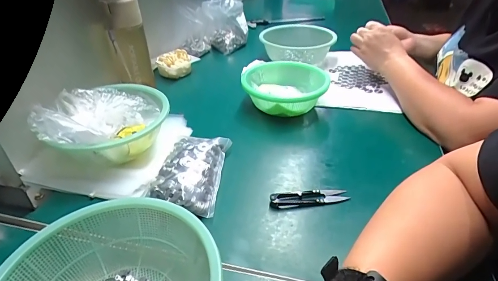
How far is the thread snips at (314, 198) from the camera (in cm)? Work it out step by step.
Endpoints: (269, 204), (349, 196)
Actual size ≈ 10.6 cm
Apparent size = √((349 - 269)² + (204 - 196)²) = 80 px
Focal length ≈ 310 px
Depth = focal length × actual size / apparent size = 310 × 10.6 / 80 = 41.1 cm
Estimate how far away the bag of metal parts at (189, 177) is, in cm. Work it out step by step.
Endpoints: (221, 137), (201, 217)
Actual size ≈ 11.6 cm
Apparent size = √((221 - 201)² + (217 - 137)²) = 82 px
Depth = focal length × actual size / apparent size = 310 × 11.6 / 82 = 43.9 cm
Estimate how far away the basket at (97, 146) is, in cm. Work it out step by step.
Endpoints: (28, 117), (166, 117)
Actual size ≈ 21.7 cm
Apparent size = 166 - 28 = 138 px
Depth = focal length × actual size / apparent size = 310 × 21.7 / 138 = 48.7 cm
